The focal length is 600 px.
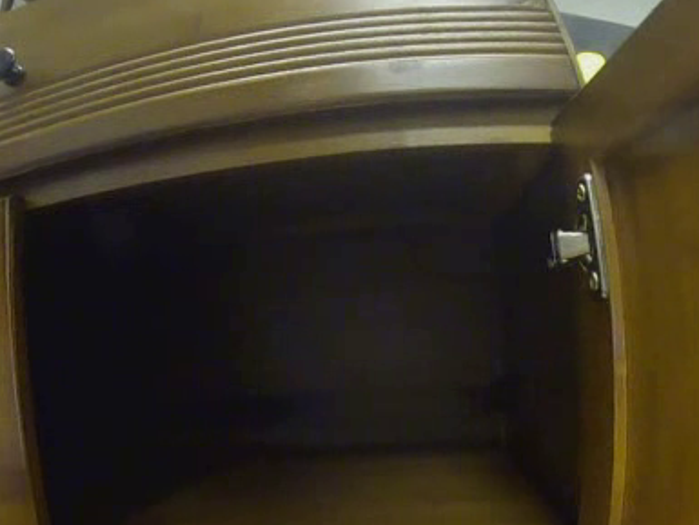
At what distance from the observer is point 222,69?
0.865ft

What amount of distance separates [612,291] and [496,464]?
270 millimetres

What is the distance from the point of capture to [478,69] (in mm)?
251

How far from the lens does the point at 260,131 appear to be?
264 mm

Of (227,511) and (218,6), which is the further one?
(227,511)

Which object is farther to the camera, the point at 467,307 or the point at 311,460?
the point at 467,307

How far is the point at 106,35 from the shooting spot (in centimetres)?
27.8

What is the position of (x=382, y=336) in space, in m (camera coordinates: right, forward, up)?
(0.033, 0.582, -0.084)

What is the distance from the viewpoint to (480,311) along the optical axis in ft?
1.890

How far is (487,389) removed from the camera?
0.562 meters

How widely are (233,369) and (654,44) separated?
53.0 centimetres

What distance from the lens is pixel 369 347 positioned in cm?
58.1

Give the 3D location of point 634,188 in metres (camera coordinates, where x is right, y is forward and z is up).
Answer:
(0.103, 0.195, 0.037)

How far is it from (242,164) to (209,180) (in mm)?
31

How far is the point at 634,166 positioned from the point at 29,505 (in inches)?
12.60

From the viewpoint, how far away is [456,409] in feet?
1.845

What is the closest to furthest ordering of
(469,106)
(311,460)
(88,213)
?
(469,106)
(88,213)
(311,460)

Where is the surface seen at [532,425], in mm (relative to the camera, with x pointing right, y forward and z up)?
(136, 394, -128)

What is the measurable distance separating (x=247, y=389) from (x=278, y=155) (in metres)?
0.386

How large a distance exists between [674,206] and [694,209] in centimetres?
1.3

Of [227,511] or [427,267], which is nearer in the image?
[227,511]

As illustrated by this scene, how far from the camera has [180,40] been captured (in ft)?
0.887

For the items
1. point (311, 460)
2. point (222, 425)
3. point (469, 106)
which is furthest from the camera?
point (222, 425)
